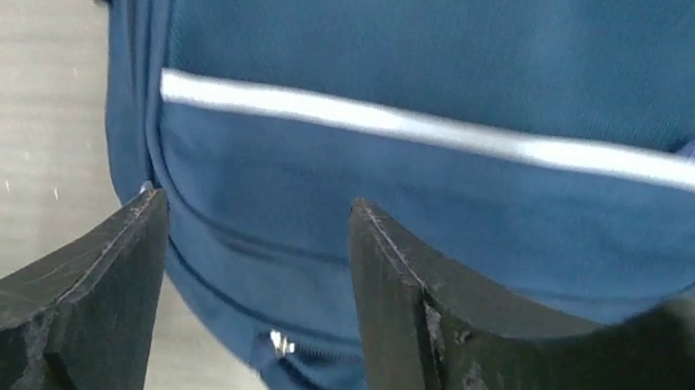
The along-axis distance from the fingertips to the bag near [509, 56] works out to 8.8 cm.
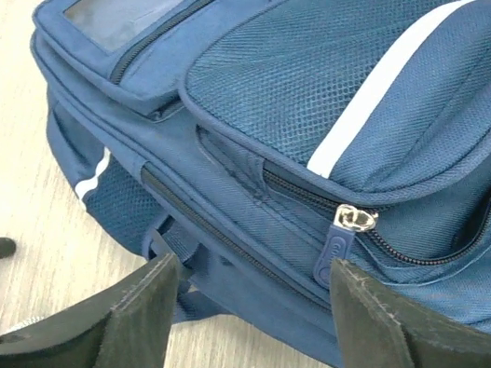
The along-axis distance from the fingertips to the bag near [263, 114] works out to 5.9 cm.
